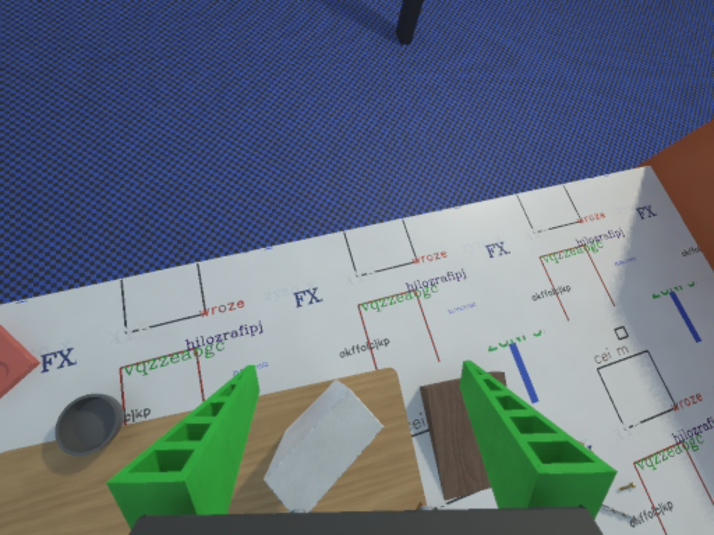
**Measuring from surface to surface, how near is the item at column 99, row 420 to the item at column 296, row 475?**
about 15.8 cm

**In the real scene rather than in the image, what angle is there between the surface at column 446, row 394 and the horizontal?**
about 13 degrees

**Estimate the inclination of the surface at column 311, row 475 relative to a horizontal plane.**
about 0 degrees

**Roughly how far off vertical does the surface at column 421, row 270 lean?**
about 90 degrees

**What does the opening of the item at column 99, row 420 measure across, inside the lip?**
about 4.8 cm

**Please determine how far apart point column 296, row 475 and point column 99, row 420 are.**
about 25.1 cm

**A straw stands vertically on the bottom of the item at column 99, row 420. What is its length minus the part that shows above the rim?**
about 1.5 cm

